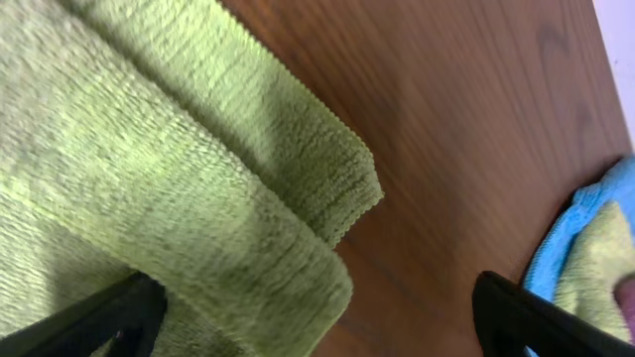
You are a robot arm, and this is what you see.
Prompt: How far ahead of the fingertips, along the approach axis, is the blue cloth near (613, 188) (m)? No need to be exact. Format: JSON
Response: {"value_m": 0.18}

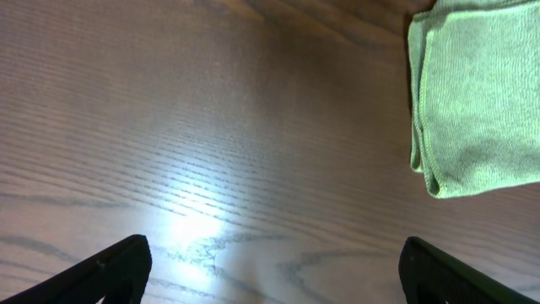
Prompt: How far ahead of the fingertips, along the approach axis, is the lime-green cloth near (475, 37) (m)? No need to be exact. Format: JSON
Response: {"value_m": 0.17}

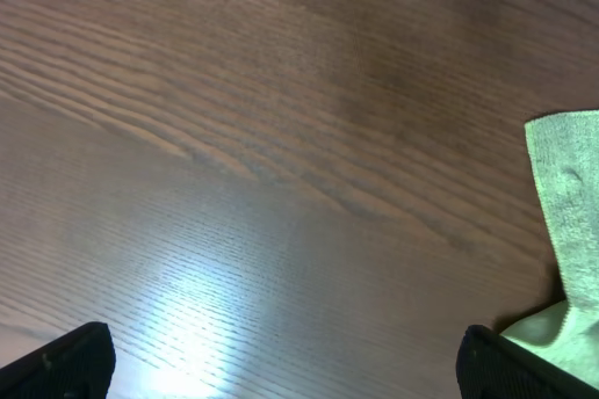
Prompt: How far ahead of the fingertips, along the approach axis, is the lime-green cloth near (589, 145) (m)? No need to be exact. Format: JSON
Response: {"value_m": 0.21}

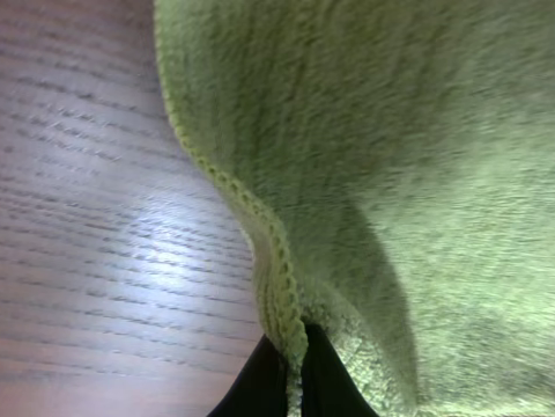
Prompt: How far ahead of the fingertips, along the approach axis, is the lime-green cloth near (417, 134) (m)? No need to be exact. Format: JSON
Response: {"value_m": 0.03}

